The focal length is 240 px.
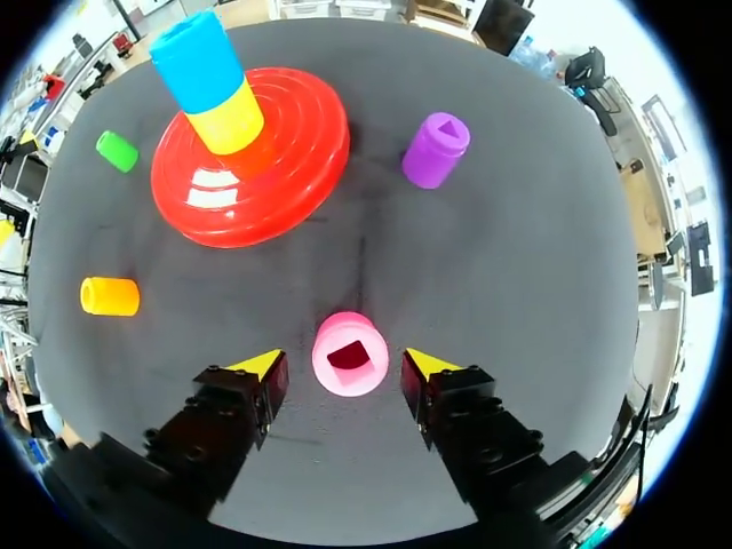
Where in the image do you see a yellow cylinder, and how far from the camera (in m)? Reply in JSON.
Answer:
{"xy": [235, 119], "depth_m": 0.115}

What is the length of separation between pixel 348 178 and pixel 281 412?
0.17m

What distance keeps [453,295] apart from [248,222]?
0.14m

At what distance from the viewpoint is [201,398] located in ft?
0.21

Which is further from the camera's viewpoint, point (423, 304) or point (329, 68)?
point (329, 68)

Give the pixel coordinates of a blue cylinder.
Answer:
(199, 63)

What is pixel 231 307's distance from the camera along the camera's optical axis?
15.2 cm

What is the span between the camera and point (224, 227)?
136 millimetres

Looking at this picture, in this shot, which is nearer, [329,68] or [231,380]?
[231,380]

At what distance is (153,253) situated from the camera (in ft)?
0.50

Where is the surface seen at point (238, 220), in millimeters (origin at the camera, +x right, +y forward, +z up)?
(-71, 136, 29)

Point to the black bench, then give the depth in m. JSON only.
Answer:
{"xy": [515, 229], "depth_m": 0.171}

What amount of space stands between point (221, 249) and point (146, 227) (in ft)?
0.30

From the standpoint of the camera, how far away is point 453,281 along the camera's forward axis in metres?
0.16

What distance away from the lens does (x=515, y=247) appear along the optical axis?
0.554ft

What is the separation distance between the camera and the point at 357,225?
0.535 ft

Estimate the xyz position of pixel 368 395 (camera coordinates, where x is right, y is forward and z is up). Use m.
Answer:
(0.011, 0.150, -0.088)

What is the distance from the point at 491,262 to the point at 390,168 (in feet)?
0.35

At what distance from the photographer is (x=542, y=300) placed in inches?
6.52

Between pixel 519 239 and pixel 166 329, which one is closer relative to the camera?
pixel 166 329
